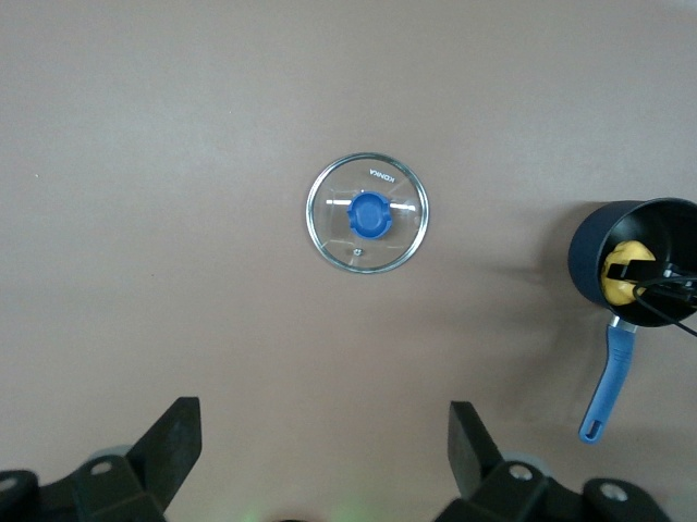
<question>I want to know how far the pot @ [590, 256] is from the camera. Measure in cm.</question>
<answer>56.0 cm</answer>
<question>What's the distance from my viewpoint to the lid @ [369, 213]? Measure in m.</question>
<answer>0.545 m</answer>
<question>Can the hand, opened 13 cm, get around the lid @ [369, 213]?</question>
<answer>nope</answer>
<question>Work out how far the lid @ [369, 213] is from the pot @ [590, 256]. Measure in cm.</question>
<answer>30.1 cm</answer>
